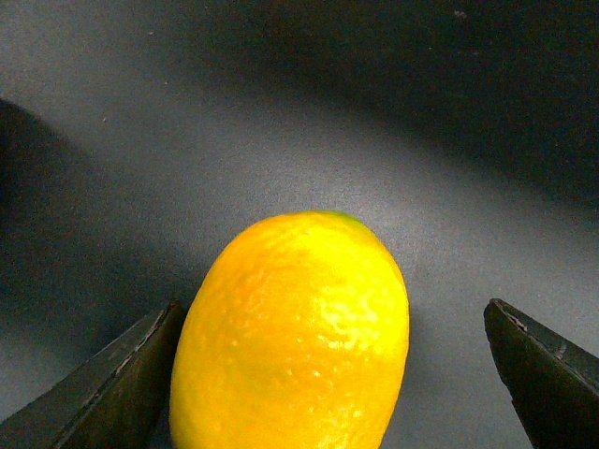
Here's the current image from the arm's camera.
1. I'd like the distance from the camera to the lemon at (291,337). Answer in centimetres. Answer in a sentence.
The photo places the lemon at (291,337) at a depth of 7.1 centimeters.
2. In this picture, how far from the camera is the surface at (302,88)? Answer in centimetres. Answer in a sentence.
In this image, the depth of the surface at (302,88) is roughly 15.3 centimeters.
3. I need to know: is the surface at (424,49) over 8 centimeters from the camera? (Y/N)
Y.
4. Distance between the lemon at (291,337) and the surface at (138,104) please
Answer in centimetres. Answer in a sentence.
Measured in 3D, the distance from the lemon at (291,337) to the surface at (138,104) is 12.0 centimeters.
5. Does the surface at (424,387) lie beyond 6 centimeters of the camera? (Y/N)
Y.
